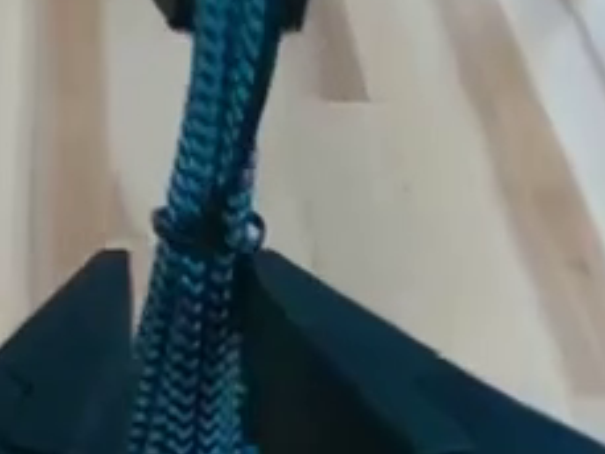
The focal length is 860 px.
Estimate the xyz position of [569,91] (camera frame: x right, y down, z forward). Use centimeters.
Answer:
(13.2, -7.1, 47.2)

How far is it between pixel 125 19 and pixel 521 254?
22.1 cm

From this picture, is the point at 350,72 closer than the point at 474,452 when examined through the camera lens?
No

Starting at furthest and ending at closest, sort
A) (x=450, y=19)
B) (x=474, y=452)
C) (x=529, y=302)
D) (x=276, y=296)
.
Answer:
(x=450, y=19) → (x=529, y=302) → (x=276, y=296) → (x=474, y=452)

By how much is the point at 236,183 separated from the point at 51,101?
1.040ft

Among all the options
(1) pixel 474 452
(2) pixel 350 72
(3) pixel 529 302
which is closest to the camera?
(1) pixel 474 452

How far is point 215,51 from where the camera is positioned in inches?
3.88

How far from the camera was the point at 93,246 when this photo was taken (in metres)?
0.36

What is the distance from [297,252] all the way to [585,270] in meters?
0.13

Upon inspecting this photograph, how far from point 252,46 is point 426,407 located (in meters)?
0.05

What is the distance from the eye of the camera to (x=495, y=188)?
42.5 cm

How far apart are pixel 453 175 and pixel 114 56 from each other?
0.17 metres

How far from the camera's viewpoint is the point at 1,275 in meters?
0.34

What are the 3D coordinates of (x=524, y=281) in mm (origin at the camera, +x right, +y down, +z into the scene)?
(92, 22, 400)

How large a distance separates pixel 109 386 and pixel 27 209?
30.5 cm

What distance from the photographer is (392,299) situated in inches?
14.94

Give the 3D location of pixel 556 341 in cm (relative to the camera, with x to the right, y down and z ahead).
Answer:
(10.0, 4.6, 38.7)

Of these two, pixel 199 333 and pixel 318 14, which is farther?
pixel 318 14

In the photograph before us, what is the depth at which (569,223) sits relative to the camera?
42.4 centimetres

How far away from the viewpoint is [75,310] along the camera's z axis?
0.277 feet

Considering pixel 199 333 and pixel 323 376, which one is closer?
pixel 323 376

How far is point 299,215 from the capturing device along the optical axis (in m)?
0.39

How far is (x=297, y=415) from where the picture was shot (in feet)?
0.28
